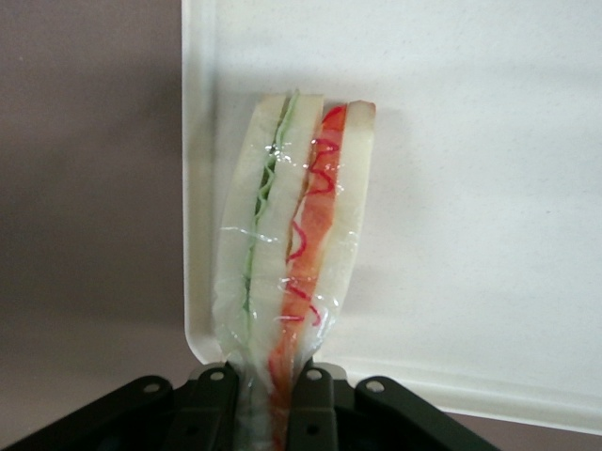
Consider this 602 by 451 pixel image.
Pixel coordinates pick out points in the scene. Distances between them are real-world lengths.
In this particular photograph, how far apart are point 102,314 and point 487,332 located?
0.762ft

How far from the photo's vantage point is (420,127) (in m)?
0.165

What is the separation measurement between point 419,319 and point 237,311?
12.6 centimetres

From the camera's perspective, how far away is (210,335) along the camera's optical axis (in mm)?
220

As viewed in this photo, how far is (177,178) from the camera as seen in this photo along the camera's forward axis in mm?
187

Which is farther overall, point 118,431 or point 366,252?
point 366,252

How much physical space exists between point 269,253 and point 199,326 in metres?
0.118

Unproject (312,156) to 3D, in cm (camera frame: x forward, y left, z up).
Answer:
(13.7, -0.3, 2.8)

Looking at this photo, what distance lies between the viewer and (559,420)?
0.723 ft

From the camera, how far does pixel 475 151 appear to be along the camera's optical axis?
6.60 inches

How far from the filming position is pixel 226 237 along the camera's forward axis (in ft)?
0.424

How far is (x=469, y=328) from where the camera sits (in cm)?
20.8

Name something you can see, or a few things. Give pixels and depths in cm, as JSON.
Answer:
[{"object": "sandwich", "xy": [292, 244], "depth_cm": 12.5}, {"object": "tray", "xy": [470, 189], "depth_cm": 17.5}]

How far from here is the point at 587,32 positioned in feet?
0.478

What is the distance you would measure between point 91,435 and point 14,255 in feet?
0.571

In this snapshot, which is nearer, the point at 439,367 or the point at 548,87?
the point at 548,87

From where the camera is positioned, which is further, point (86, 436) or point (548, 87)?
point (548, 87)

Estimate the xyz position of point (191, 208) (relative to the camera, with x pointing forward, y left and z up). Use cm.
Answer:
(19.1, 5.9, 1.2)
